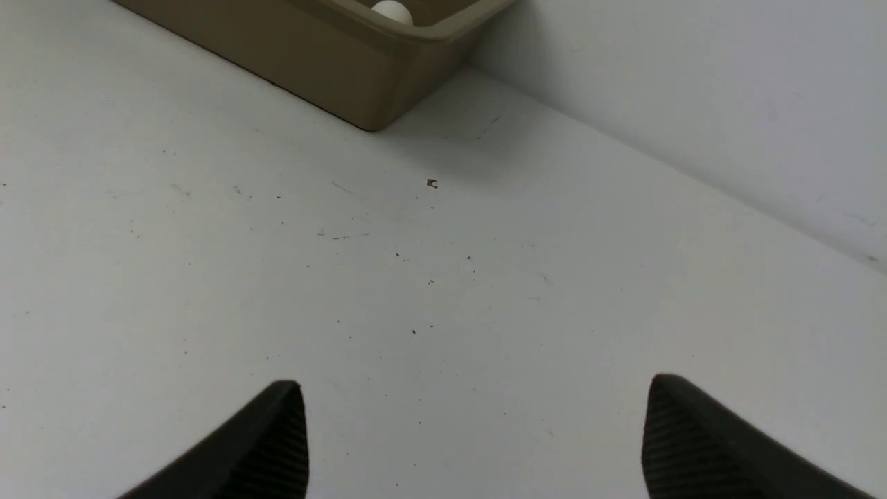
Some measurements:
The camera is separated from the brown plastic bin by 40 cm.
